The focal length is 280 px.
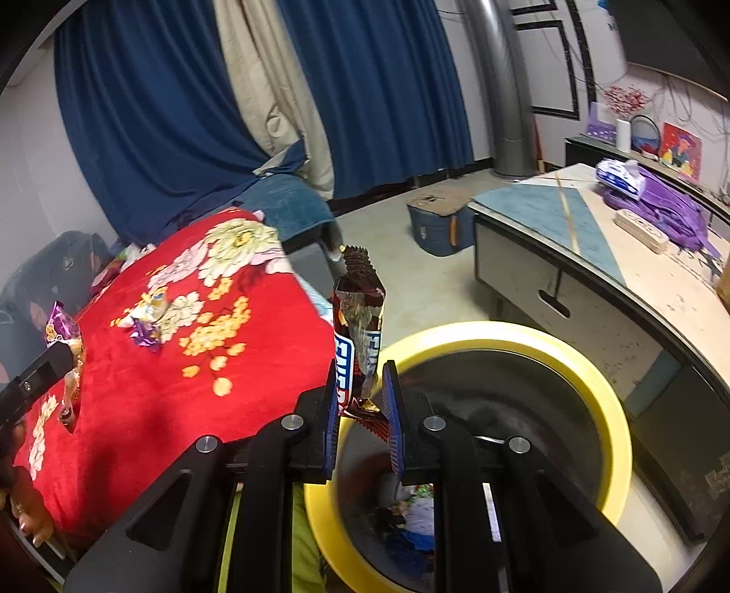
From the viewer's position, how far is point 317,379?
0.211 metres

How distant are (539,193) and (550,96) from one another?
5.333 feet

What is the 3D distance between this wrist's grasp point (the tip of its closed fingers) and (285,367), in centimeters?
10.4

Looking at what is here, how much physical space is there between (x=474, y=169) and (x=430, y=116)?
614mm

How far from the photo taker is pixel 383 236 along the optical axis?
1562 millimetres

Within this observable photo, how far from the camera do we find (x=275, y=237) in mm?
406

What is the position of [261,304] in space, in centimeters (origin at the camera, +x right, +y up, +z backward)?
(-10.4, -0.5, -27.2)

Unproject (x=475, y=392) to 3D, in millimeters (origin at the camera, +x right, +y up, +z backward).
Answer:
(126, -104, -285)

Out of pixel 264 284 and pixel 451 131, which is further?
pixel 451 131

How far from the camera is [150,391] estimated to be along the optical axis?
0.206m

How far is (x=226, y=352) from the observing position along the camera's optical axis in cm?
22.9

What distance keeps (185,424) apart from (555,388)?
337 millimetres

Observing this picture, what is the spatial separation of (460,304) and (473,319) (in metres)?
0.095

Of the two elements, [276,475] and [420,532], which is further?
[420,532]

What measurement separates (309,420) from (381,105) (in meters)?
1.974

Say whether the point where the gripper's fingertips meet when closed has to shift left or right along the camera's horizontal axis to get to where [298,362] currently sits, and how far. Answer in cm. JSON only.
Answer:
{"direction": "left", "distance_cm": 5.2}

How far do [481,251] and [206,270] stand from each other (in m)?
0.699

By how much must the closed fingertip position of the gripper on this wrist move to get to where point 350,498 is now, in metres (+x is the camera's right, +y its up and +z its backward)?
(-0.012, -0.137, -0.071)

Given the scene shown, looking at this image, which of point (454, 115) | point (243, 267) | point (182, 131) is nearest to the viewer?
point (243, 267)

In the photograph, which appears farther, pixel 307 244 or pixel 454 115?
pixel 454 115

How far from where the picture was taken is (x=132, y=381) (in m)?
0.223

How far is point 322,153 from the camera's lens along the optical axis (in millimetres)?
1647

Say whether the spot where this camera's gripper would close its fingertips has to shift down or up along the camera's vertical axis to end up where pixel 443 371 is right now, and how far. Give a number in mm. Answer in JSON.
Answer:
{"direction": "down", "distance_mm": 37}

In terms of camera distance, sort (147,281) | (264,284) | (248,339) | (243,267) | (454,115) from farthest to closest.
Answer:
(454,115), (147,281), (243,267), (264,284), (248,339)

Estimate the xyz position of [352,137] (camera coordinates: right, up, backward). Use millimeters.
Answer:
(-68, 1076, -1629)

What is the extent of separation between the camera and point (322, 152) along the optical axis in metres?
1.638

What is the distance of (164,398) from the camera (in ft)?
0.643
